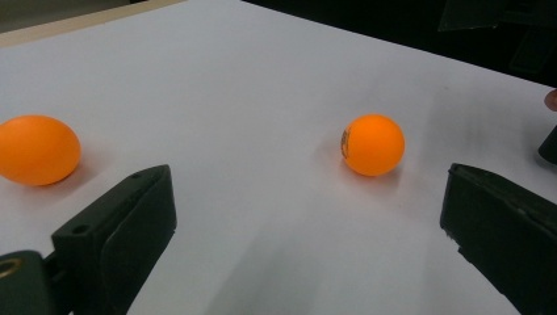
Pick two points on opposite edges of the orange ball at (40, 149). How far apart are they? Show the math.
True size ≈ 3.7 cm
Endpoints: (40, 116), (40, 184)
Apparent size = 184 - 116 = 68 px
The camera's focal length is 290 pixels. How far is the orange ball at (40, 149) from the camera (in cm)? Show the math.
Distance = focal length * true size / apparent size = 290 * 3.7 / 68 = 15.8 cm
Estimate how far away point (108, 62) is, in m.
0.28
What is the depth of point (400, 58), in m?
0.34
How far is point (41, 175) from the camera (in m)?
0.15
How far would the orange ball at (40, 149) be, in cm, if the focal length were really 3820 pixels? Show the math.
Distance = focal length * true size / apparent size = 3820 * 3.7 / 68 = 207.9 cm
